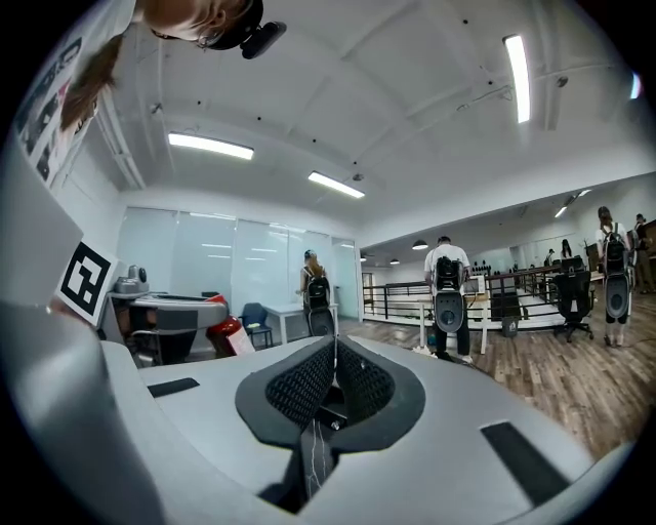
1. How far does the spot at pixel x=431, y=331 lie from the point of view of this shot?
2.492 m
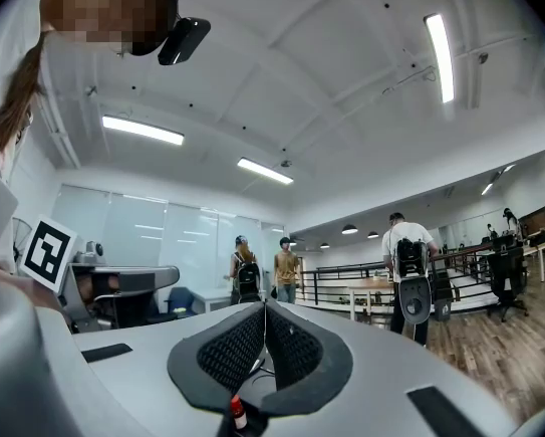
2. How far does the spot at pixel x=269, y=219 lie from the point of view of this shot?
4.121 m
